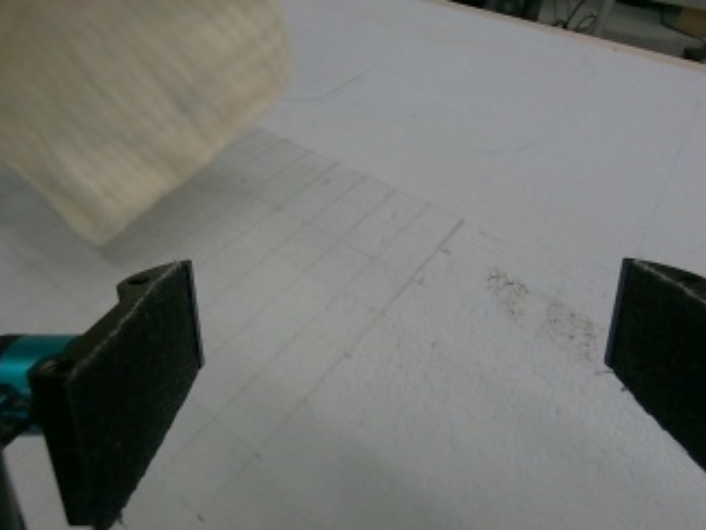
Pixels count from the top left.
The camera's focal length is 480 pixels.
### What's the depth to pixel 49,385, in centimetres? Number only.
5.9

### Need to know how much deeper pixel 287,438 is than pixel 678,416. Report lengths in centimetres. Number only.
7.9

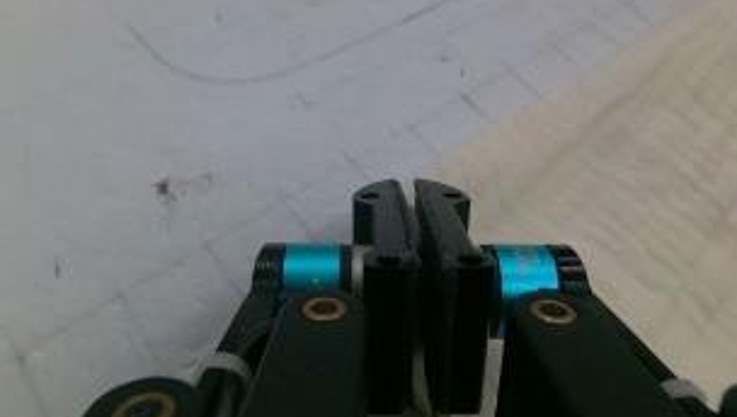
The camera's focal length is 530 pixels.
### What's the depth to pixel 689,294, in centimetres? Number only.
12.4

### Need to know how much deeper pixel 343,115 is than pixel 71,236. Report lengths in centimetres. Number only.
2.8

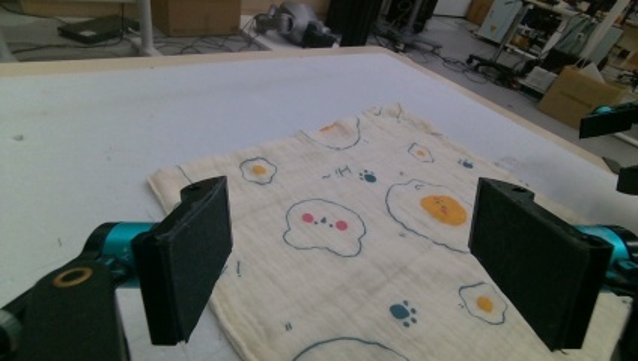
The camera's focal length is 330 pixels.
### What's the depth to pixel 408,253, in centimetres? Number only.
21.6

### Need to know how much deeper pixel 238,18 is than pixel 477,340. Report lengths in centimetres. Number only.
214.7

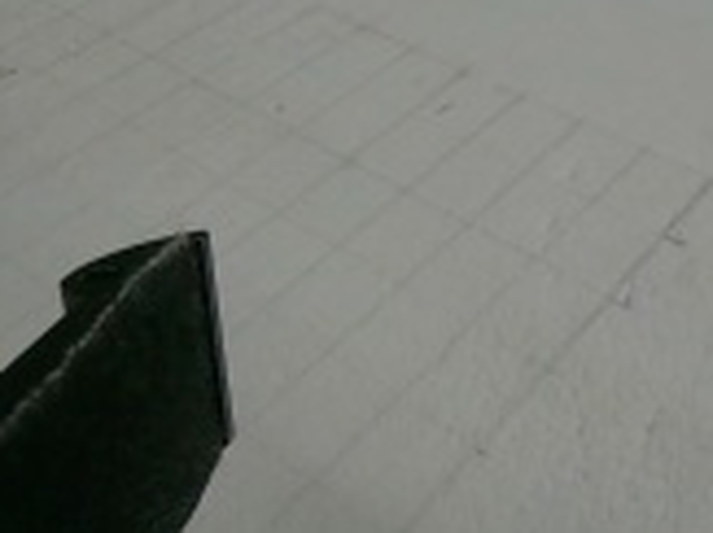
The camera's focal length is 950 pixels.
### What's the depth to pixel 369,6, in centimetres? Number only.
29.3

